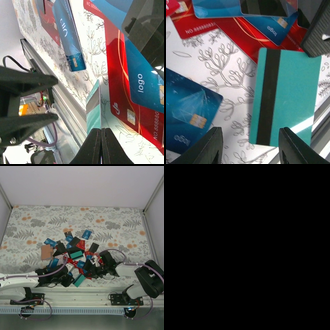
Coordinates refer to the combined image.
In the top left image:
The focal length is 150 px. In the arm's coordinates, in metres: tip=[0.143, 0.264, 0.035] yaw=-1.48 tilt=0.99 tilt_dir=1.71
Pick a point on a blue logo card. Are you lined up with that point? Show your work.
Blue logo card: at (160, 89)
Where the gripper would land, going straight down: (133, 120)
Offset right in the image ~ 0.018 m
Offset up in the image ~ 0.035 m
Image right, in the arm's axes = (cos(yaw), sin(yaw)) = (cos(-1.48), sin(-1.48)) = (0.091, -0.996)
Image up, in the arm's axes = (-sin(yaw), cos(yaw)) = (0.996, 0.091)
Move = offset right * image right + offset up * image up = 0.018 * (0.091, -0.996) + 0.035 * (0.996, 0.091) = (0.036, -0.015) m
Target = tip + move = (0.143, 0.264) + (0.036, -0.015) = (0.179, 0.249) m
Length of the move = sqrt(0.036**2 + (-0.015)**2) = 0.039 m
Lined up (within 0.02 m)? 0.039 >= 0.02, so no
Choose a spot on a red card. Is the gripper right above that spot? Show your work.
Red card: at (125, 98)
Where the gripper would land, going straight down: (133, 120)
Offset right in the image ~ -0.009 m
Offset up in the image ~ 0.013 m
Image right, in the arm's axes = (cos(yaw), sin(yaw)) = (cos(-1.48), sin(-1.48)) = (0.091, -0.996)
Image up, in the arm's axes = (-sin(yaw), cos(yaw)) = (0.996, 0.091)
Move = offset right * image right + offset up * image up = -0.009 * (0.091, -0.996) + 0.013 * (0.996, 0.091) = (0.012, 0.010) m
Target = tip + move = (0.143, 0.264) + (0.012, 0.010) = (0.155, 0.274) m
Length of the move = sqrt(0.012**2 + 0.010**2) = 0.016 m
Lined up (within 0.02 m)? 0.016 < 0.02, so yes
